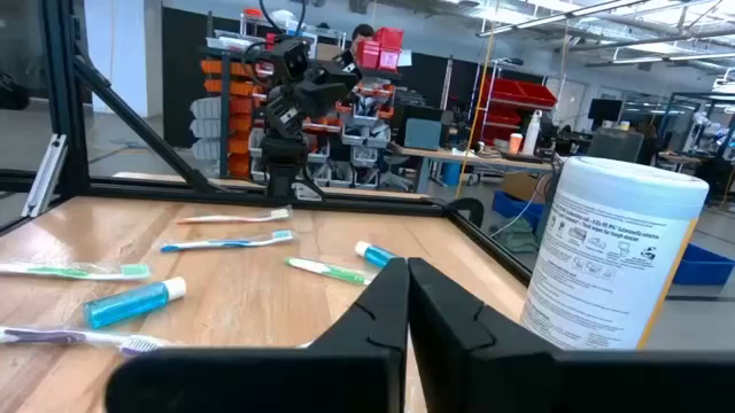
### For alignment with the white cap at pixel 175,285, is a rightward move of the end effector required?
No

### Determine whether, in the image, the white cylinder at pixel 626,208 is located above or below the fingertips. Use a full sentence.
In the image, the white cylinder at pixel 626,208 is above the fingertips.

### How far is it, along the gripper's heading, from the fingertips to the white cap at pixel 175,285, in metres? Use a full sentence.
The approach-axis offset between the TCP and the white cap at pixel 175,285 is 0.25 metres.

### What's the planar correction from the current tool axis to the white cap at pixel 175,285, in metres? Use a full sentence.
To center the white cap at pixel 175,285 on the tool axis, the gripper moves 0.22 metres to the left and 0.16 metres down.

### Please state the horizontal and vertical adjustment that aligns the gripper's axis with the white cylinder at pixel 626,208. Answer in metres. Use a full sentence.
In the gripper's frame, pointing the fingers straight at the white cylinder at pixel 626,208 calls for a shift of 0.19 metres to the right and 0.04 metres down.

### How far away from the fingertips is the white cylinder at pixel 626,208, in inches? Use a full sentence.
The Euclidean distance from the gripper fingertips to the white cylinder at pixel 626,208 is 10 inches.

